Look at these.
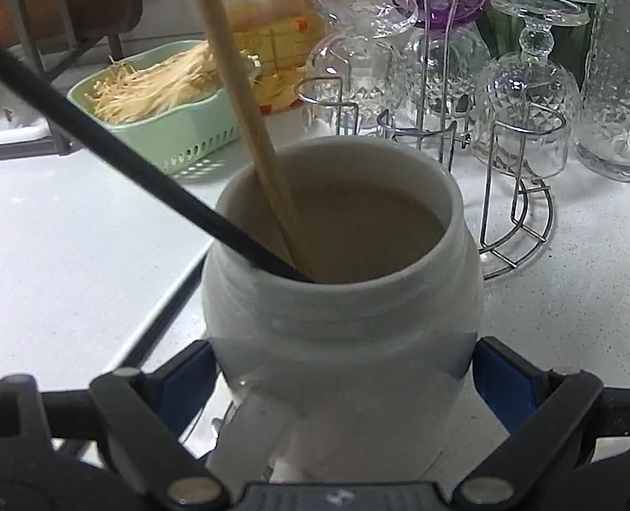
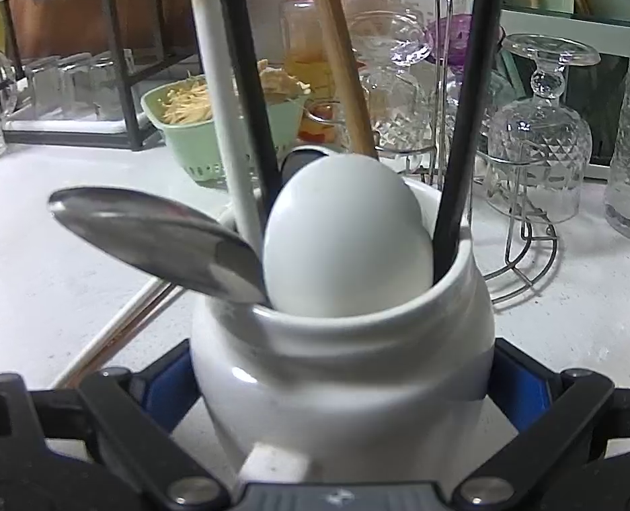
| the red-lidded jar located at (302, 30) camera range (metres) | 0.402 |
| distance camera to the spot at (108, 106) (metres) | 0.490 |
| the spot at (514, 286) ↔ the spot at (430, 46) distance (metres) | 0.147 |
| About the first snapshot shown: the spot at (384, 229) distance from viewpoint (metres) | 0.142 |
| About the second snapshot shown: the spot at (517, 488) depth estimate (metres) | 0.056 |
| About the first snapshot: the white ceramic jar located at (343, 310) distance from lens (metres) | 0.101 |
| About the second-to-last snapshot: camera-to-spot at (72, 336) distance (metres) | 0.257 |
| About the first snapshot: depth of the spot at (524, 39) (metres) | 0.252 |
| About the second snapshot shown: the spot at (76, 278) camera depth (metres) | 0.282 |
